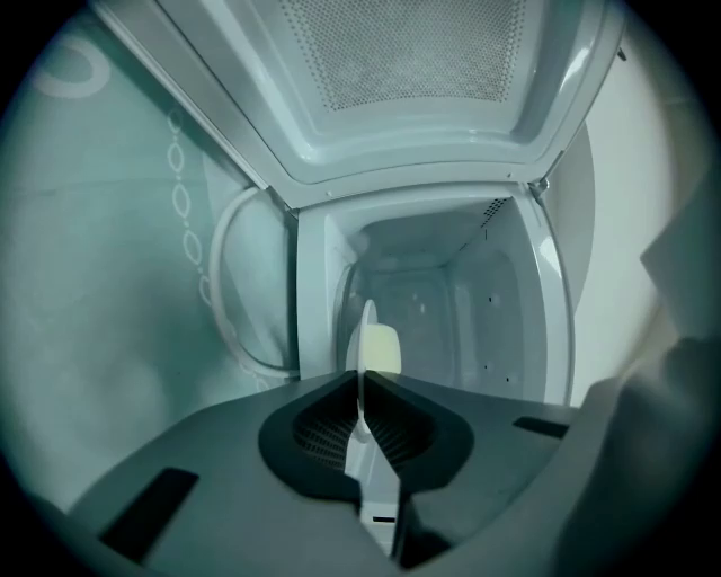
From the viewpoint of this photo, the spot at pixel [281, 168] is 10cm away.
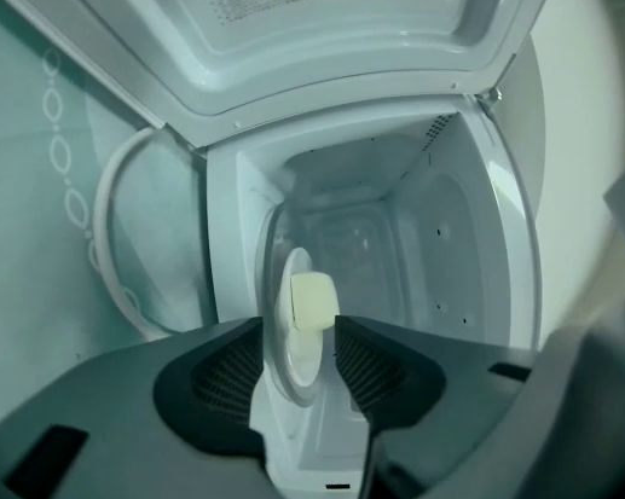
From the viewpoint of this photo, the spot at pixel [219, 132] is 10cm away.
